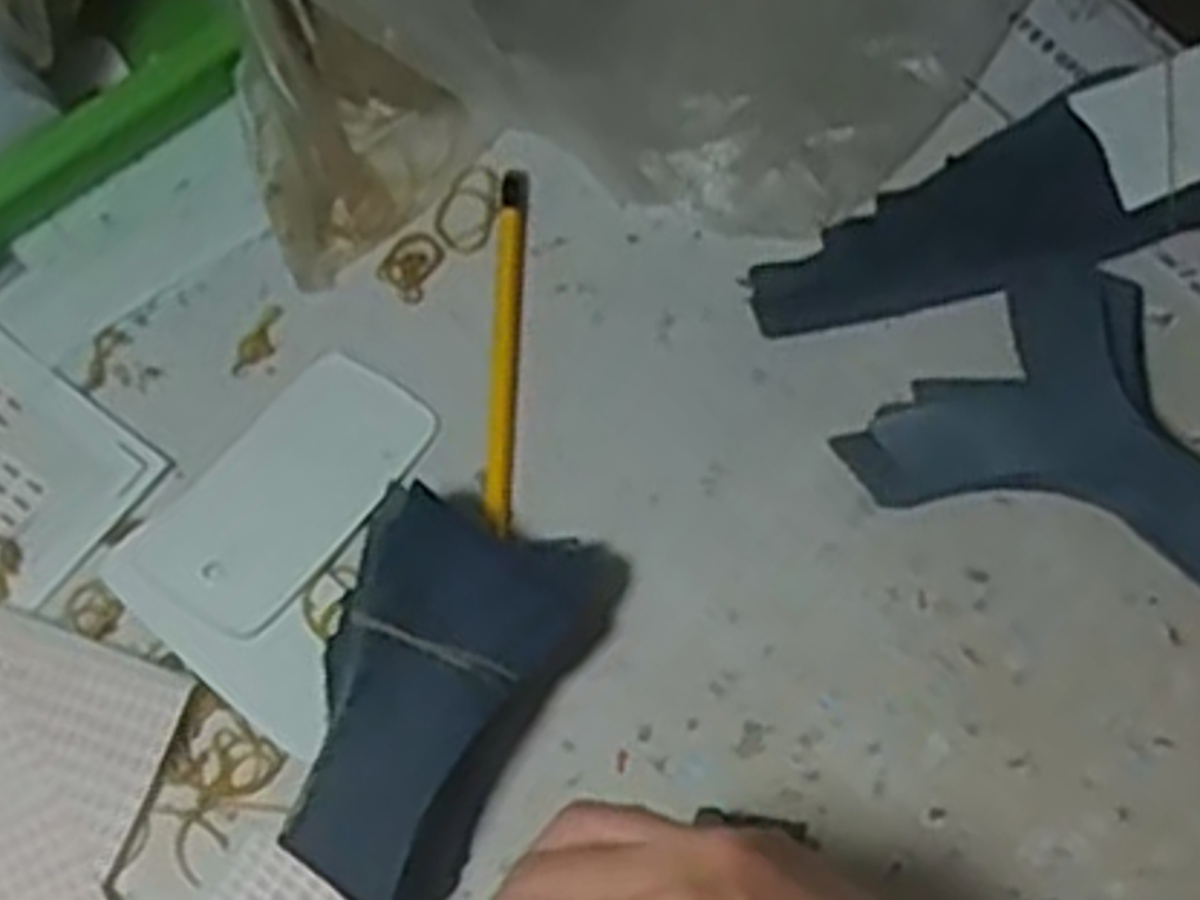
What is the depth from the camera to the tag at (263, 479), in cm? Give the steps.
Edges: (176, 604), (397, 385)
Physical span across the view ~ 10.4 cm
Span in pixels = sqrt((397 - 176)**2 + (604 - 385)**2) = 311 px
Focal length ~ 1650 px
Distance = focal length * physical span / span in pixels = 1650 * 10.4 / 311 = 55.2 cm
